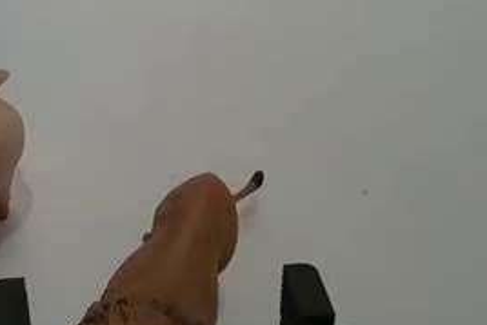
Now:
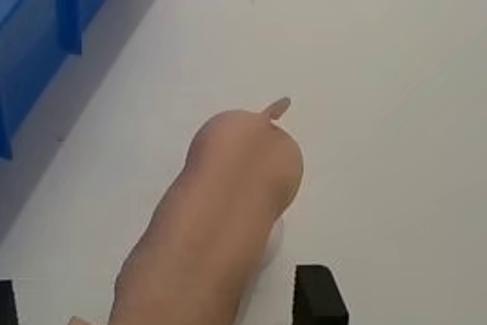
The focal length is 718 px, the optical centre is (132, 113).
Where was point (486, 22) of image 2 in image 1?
[262, 31]
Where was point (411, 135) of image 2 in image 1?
[172, 125]
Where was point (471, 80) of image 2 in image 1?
[238, 80]
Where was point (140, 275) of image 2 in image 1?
out of view
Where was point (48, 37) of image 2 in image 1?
out of view
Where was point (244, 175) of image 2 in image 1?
out of view
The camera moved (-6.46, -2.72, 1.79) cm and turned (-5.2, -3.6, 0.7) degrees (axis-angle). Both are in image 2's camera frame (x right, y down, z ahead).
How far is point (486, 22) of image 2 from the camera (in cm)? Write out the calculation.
Match in image 1: (262, 31)
Lens distortion: small
Without the rotation = (262, 31) rotated by (5.2, 3.6, -0.7) degrees = (310, -39)
Shift in x = 310 - 486 = -176 px
Pixels from centre = 310 - 132 = 178 px
Depth = (focal length · move right - pixels from centre · move ahead) / shift = (718 · (-6.46) - 178 · 1.79) / (-176) = (-4638.28 - 318.62) / (-176) = -4956.9 / (-176) = 28.2 cm
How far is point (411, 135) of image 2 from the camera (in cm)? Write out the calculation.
Match in image 1: (172, 125)
Lens distortion: small
Without the rotation = (172, 125) rotated by (5.2, 3.6, -0.7) degrees = (217, 59)
Shift in x = 217 - 411 = -194 px
Pixels from centre = 217 - 132 = 85 px
Depth = (focal length · move right - pixels from centre · move ahead) / shift = (718 · (-6.46) - 85 · 1.79) / (-194) = (-4638.28 - 152.15) / (-194) = -4790.43 / (-194) = 24.7 cm
